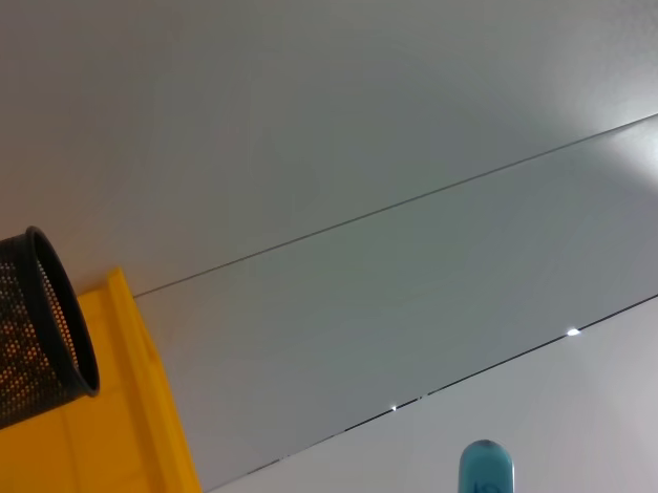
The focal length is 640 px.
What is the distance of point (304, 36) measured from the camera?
407mm

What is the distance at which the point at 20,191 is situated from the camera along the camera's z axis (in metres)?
0.402

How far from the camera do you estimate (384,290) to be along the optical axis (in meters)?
0.653

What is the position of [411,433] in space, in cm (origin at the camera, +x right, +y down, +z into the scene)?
(10.9, 24.8, 85.0)

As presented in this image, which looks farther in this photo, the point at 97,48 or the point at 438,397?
the point at 438,397

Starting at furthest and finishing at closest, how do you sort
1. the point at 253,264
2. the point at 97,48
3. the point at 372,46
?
1. the point at 253,264
2. the point at 372,46
3. the point at 97,48

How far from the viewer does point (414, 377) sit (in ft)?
2.707

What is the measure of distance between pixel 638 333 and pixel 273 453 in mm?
541

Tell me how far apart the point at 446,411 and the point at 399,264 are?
325 millimetres

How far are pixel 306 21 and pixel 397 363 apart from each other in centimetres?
48.3

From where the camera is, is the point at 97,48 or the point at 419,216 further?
the point at 419,216

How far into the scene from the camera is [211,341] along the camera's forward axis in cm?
59.5

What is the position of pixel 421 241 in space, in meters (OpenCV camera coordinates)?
(0.089, -0.005, 0.618)

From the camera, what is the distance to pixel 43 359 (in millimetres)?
259

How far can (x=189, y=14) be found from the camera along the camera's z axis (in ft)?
1.204

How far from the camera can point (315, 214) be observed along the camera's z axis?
52.9 cm

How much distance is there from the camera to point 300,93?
1.433ft

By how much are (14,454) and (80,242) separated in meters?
0.143

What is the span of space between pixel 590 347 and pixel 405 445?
30.2 centimetres

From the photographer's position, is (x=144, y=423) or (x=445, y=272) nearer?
(x=144, y=423)

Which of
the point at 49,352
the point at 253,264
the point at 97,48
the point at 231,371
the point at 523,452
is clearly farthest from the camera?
the point at 523,452

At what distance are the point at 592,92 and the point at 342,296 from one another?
290 millimetres

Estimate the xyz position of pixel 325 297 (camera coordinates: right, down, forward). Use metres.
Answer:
(-0.003, 0.050, 0.619)
